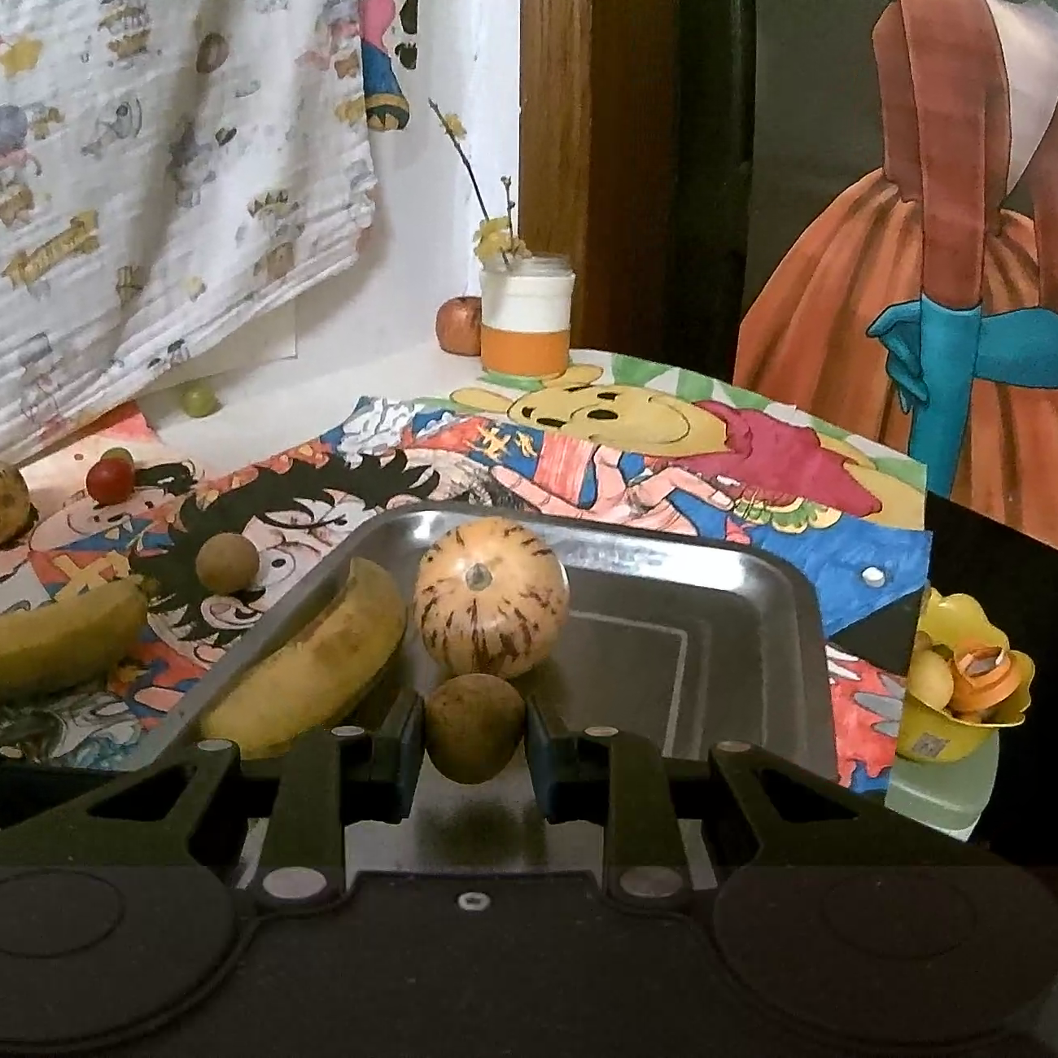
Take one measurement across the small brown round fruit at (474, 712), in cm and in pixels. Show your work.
Actual size ~ 2.5 cm
Endpoints: (474, 674), (474, 784)
Size in the image = 784 - 674 = 110 px
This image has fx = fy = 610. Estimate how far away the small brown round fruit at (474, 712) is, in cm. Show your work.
Depth = focal length * actual size / size in the image = 610 * 2.5 / 110 = 13.9 cm
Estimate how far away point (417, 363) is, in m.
0.553
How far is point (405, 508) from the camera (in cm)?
29.4
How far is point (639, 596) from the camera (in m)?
0.244
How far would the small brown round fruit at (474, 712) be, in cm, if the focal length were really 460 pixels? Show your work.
Depth = focal length * actual size / size in the image = 460 * 2.5 / 110 = 10.5 cm
